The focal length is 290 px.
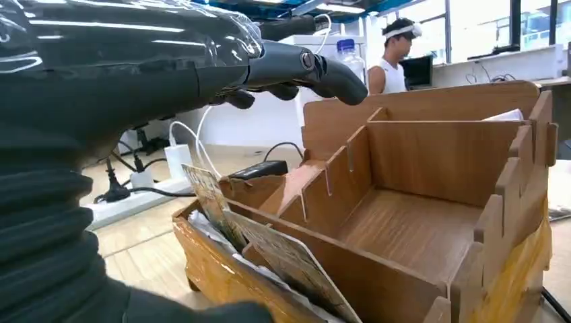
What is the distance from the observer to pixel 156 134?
150.8cm

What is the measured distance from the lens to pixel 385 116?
0.730 feet

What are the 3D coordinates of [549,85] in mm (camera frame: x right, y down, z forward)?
(1312, -393, 1449)

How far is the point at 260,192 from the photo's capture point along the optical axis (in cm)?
27.8

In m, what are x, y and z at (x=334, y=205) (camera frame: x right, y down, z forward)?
(0.031, 0.029, 0.200)

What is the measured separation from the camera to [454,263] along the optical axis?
14.6 cm

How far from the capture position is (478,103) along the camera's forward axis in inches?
6.85

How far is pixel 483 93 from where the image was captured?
0.17 metres

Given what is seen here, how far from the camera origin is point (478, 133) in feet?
0.51

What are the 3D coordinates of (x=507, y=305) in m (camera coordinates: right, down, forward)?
(0.097, 0.064, 0.128)

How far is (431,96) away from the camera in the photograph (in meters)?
0.20

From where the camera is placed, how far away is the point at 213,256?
17.9 centimetres
